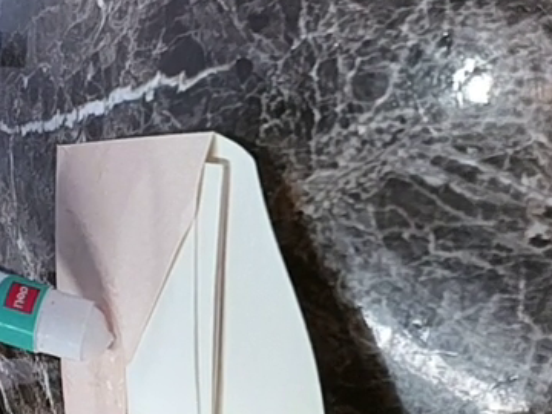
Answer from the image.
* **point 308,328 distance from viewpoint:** 0.10 m
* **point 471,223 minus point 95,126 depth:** -0.10 m
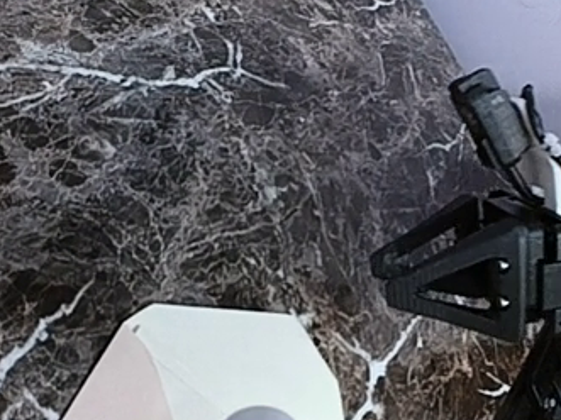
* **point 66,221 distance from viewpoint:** 0.26 m
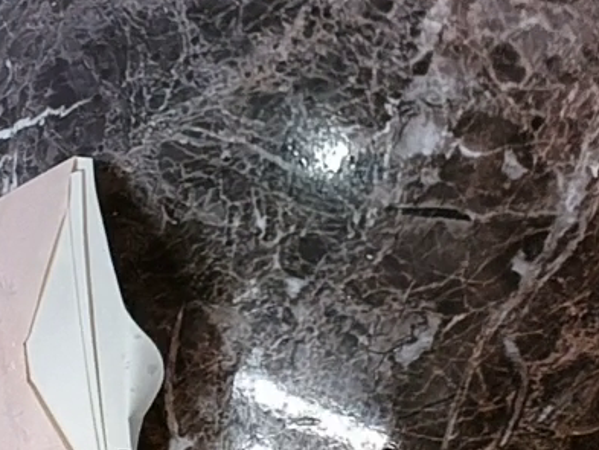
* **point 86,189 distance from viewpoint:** 0.19 m
